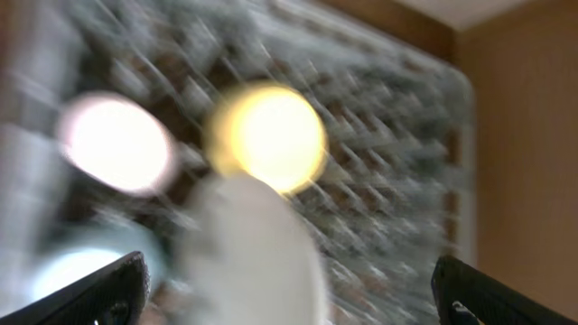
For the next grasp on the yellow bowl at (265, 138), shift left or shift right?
Left, that's it.
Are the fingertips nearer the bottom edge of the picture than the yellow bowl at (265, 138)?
Yes.
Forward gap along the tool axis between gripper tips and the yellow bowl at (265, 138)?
The yellow bowl at (265, 138): 18.3 cm.
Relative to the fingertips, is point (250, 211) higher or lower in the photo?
In the photo, point (250, 211) appears higher than the fingertips.
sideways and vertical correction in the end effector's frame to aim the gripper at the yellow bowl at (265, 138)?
You'd move 2.0 cm left and 2.2 cm down.
